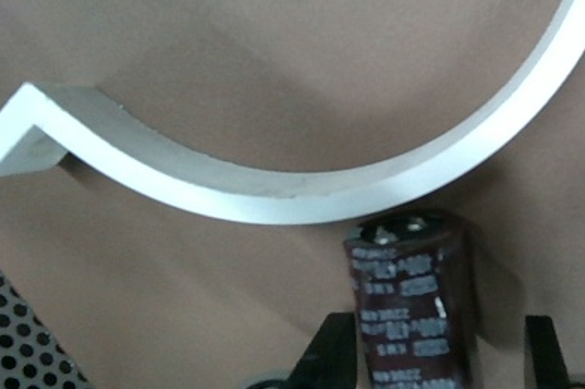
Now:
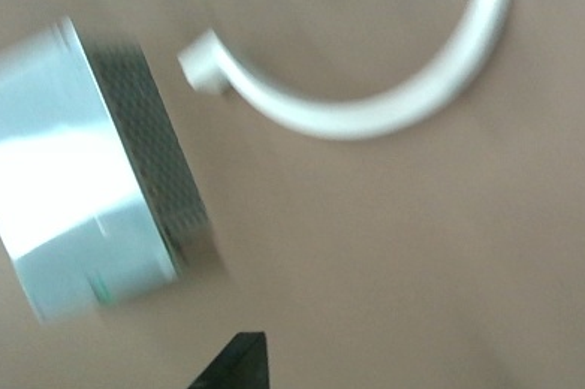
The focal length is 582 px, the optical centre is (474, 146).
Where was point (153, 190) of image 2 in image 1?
out of view
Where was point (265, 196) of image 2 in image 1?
[200, 344]
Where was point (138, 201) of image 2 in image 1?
out of view
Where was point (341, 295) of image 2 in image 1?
out of view
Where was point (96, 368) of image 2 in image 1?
out of view
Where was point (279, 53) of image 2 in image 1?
[167, 75]
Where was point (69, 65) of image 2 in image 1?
out of view
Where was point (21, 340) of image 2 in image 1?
out of view
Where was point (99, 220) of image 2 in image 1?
out of view
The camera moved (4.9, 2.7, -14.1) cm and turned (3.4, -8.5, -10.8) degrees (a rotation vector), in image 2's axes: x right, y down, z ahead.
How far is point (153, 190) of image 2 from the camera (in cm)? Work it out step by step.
Match in image 1: out of view, so can't triangulate
Estimated depth ≈ 29.8 cm
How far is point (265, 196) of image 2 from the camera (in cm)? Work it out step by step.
Match in image 1: (200, 344)
Lens distortion: small
Corrected for the turn = (200, 344) rotated by (-3.4, 8.5, 10.8) degrees = (262, 325)
Parallax in y = 325 - 196 = 129 px
Pixels from centre = 325 - 146 = 179 px
Depth = (focal length * move down - pixels from centre * move ahead) / parallax = (582 * 2.7 - 179 * (-14.1)) / 129 = (1571.4 - (-2523.9)) / 129 = 4095.3 / 129 = 31.7 cm
